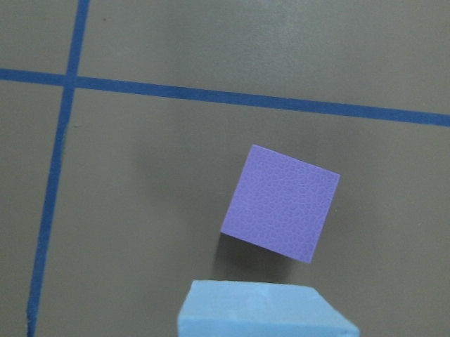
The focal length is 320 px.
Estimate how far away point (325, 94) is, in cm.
27.9
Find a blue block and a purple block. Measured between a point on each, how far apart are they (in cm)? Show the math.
Blue block: at (264, 312), depth ≈ 11.5 cm
Purple block: at (281, 203), depth ≈ 21.2 cm
Gap in the image plane ≈ 3.6 cm
Depth gap = 21.2 − 11.5 = 9.7 cm
Distance = √(gap in the image plane² + depth gap²) = √(3.6² + 9.7²) = 10.3 cm
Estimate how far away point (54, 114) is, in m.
0.282
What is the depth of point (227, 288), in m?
0.138
